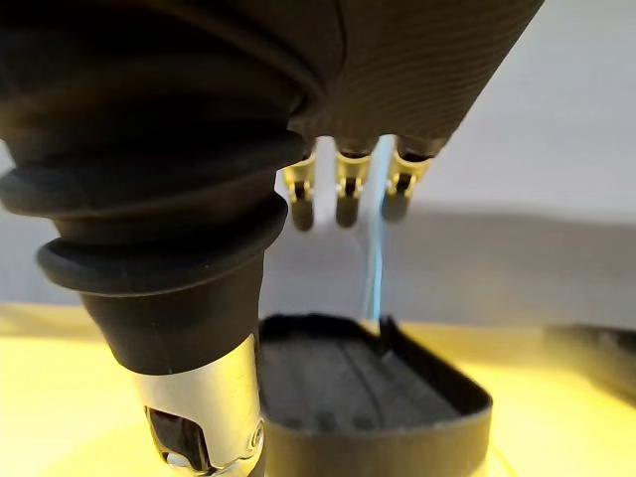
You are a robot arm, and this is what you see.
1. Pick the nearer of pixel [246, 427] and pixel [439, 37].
Pixel [439, 37].
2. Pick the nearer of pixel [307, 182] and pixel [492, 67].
Pixel [492, 67].
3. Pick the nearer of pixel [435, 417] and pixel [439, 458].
Pixel [439, 458].
